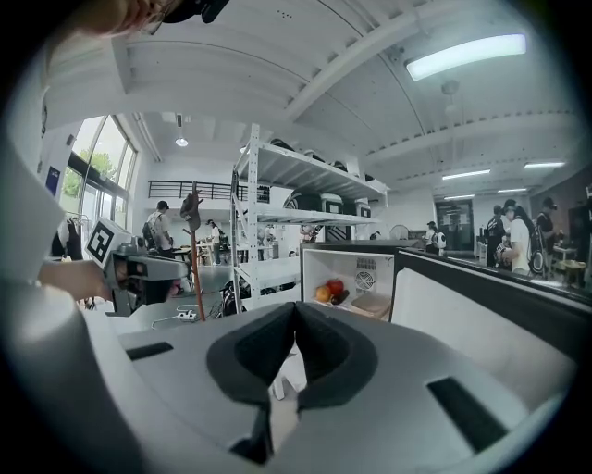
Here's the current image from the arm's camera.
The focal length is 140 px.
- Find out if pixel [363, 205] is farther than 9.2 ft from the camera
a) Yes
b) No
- b
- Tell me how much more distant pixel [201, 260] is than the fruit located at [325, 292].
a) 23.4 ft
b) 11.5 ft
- b
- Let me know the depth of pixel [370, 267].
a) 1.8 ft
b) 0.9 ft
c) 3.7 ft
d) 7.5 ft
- a
